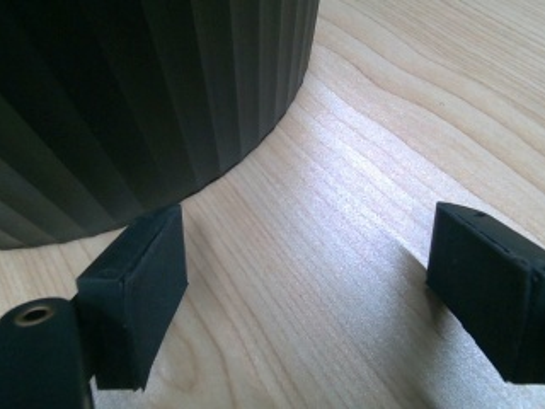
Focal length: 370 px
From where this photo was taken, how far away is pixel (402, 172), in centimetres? ~12.1 centimetres
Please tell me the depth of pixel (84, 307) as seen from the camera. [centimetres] ~6.2 centimetres
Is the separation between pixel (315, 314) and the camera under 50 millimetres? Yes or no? no
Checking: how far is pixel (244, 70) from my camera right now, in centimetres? ~9.3 centimetres
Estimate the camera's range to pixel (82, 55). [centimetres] ~6.2 centimetres
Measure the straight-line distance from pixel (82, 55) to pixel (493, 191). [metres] ~0.118 metres
